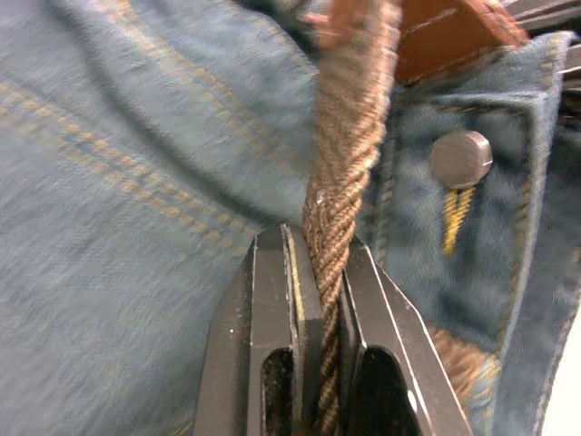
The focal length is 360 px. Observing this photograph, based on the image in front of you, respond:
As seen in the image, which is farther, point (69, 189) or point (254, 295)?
point (69, 189)

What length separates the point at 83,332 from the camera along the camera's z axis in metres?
0.081

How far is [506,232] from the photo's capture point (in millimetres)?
90

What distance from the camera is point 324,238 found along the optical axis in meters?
0.068

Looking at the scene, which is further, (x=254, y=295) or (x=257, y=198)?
(x=257, y=198)

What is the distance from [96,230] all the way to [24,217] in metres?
0.016

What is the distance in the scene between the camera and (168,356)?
0.085m

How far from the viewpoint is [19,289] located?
80mm

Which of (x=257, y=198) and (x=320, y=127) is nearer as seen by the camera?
(x=320, y=127)

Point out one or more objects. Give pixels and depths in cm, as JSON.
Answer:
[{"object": "braided belt", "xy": [349, 119], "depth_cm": 7.1}]

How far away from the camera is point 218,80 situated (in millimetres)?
112

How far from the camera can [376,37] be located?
7.0 centimetres

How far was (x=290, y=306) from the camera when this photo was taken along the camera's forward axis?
0.062 m

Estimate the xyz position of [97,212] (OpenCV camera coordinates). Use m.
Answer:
(-0.049, -0.001, 0.091)

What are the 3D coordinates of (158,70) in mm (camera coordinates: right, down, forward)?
(-39, -44, 106)

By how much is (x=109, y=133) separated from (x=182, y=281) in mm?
46

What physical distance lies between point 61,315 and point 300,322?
0.058 meters
